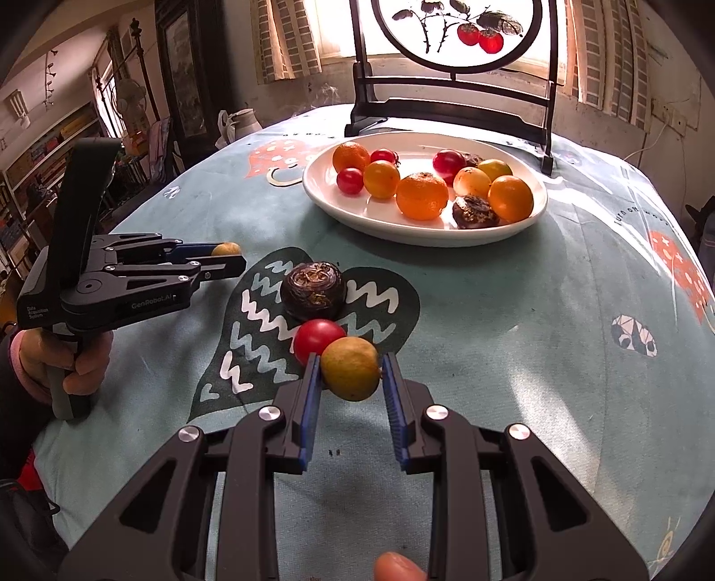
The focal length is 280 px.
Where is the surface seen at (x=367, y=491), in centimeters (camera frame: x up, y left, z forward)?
(-9.7, -0.6, 10.7)

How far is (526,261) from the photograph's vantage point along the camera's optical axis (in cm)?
19.2

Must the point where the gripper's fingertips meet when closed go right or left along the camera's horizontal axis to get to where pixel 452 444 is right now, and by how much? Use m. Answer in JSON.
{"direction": "right", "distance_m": 0.025}

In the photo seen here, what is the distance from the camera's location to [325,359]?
0.116 metres

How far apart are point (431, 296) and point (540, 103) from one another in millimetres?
403

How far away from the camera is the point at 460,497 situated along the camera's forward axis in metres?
0.043

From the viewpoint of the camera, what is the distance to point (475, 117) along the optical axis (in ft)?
1.213

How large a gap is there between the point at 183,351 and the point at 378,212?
205mm

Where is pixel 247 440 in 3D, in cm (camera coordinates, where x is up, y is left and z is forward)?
(-4.0, 2.8, 6.2)

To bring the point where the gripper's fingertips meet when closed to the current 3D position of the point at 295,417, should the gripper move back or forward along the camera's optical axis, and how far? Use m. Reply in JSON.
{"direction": "back", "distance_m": 0.054}

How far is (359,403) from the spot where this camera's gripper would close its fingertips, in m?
0.027

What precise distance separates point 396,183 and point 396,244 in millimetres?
66

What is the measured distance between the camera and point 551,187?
277 mm

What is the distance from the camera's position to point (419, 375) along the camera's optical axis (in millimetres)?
147

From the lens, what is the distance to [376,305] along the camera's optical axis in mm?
180

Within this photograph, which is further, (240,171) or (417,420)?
(240,171)

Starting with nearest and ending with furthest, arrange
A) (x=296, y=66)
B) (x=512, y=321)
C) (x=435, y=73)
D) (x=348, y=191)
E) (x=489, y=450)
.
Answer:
1. (x=489, y=450)
2. (x=512, y=321)
3. (x=348, y=191)
4. (x=435, y=73)
5. (x=296, y=66)

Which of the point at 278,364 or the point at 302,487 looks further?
the point at 278,364

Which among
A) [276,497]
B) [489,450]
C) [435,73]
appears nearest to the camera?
[489,450]

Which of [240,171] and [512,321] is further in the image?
[240,171]

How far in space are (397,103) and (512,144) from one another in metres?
0.227

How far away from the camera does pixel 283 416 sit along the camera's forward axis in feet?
0.244

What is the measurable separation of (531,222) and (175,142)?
216.4 centimetres

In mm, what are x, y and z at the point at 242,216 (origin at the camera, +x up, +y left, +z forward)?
(85, 125, 284)

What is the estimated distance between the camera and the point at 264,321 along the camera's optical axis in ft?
0.616

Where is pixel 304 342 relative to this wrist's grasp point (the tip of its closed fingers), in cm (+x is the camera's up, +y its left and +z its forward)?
(0.9, 2.8, 1.6)

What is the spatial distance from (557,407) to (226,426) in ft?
0.622
